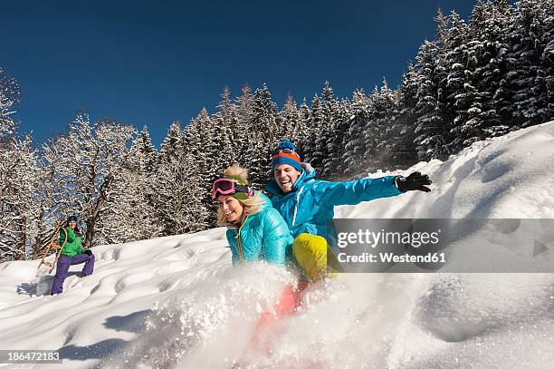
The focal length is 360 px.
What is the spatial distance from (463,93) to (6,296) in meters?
21.9

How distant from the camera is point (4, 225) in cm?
1786

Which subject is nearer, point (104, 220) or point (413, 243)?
point (413, 243)

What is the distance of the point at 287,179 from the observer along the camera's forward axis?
3.62m

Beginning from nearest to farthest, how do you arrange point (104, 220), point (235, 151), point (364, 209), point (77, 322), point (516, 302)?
point (516, 302), point (77, 322), point (364, 209), point (104, 220), point (235, 151)

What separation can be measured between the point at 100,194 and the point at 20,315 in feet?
54.7

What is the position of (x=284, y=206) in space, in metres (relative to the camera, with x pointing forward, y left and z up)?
(3.56, -0.08, -0.22)

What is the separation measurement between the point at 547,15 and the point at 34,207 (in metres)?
29.2

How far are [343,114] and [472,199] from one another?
29.8 m

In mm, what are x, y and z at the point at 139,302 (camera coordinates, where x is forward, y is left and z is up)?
(4410, 1687, -1448)

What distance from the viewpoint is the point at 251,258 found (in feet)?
9.16

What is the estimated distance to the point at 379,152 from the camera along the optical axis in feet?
86.2

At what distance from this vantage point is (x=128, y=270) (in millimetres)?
6664

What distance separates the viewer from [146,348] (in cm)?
269

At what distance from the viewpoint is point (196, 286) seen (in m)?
2.77

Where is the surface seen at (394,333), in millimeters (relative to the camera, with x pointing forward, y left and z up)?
(2105, -689, -872)

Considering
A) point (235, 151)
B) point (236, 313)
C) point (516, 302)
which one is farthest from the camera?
point (235, 151)

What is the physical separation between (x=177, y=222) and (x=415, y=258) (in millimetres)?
28828

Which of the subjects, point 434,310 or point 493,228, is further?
point 493,228

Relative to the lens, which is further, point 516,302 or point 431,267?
point 431,267

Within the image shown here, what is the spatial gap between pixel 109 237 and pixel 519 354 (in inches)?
855

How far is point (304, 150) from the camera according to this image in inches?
1457

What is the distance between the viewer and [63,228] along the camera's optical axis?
304 inches
